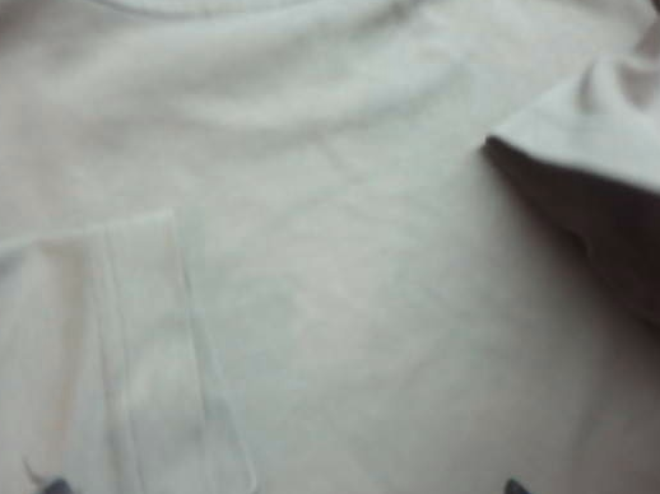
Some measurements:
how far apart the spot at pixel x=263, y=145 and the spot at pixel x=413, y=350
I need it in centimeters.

approximately 8.7 centimetres

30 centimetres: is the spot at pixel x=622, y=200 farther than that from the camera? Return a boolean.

false

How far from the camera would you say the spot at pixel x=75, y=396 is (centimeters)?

approximately 16.0 centimetres

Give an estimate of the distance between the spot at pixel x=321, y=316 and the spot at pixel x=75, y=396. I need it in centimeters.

approximately 7.4 centimetres

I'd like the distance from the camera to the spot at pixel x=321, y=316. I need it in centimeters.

approximately 18.4 centimetres

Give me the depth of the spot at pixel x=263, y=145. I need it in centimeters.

approximately 20.1 centimetres

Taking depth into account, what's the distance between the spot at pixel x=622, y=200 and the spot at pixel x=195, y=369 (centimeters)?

approximately 17.0 centimetres

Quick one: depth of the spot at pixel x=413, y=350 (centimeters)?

approximately 19.1 centimetres

